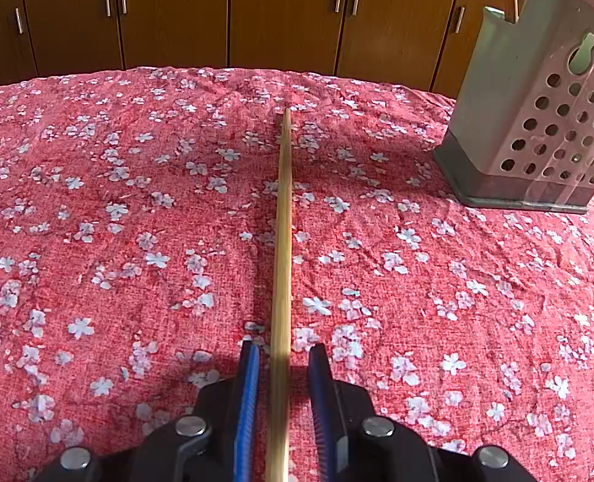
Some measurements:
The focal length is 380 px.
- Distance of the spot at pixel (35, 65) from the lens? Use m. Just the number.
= 1.082
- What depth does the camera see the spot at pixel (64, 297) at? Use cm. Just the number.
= 13.4
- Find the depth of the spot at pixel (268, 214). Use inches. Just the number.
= 7.1
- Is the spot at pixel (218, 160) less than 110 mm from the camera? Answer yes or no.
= no
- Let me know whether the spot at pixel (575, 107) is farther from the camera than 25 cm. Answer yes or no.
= no
